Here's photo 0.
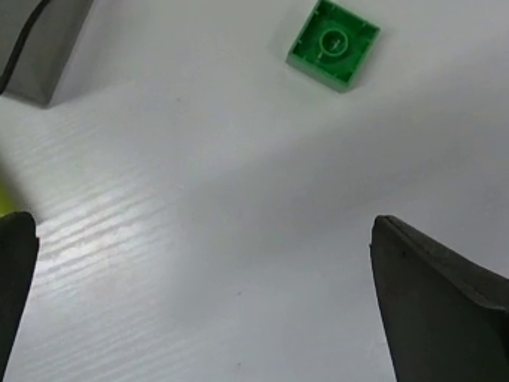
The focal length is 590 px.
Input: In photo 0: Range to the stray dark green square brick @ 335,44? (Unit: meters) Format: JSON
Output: {"result_m": 0.278}
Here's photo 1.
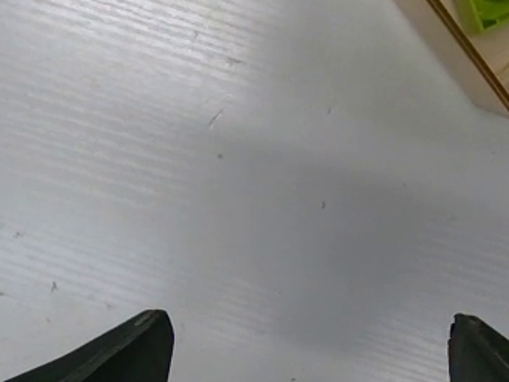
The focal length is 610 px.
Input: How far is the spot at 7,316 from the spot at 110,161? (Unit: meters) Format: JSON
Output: {"result_m": 0.093}
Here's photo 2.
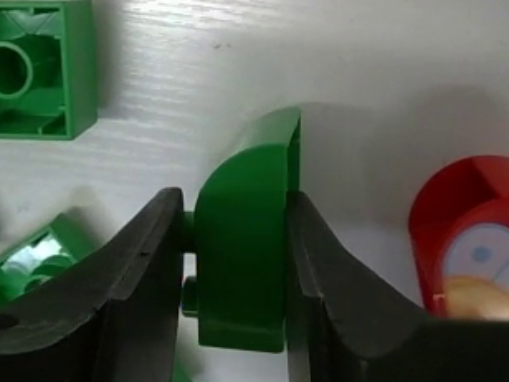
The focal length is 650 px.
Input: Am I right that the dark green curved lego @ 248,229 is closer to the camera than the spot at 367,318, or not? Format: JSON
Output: {"result": false}
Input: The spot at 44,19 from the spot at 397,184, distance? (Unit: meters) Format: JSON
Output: {"result_m": 0.097}
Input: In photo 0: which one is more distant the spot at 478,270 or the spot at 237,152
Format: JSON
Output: {"result": "spot at 237,152"}
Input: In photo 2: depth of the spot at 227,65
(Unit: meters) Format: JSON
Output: {"result_m": 0.162}
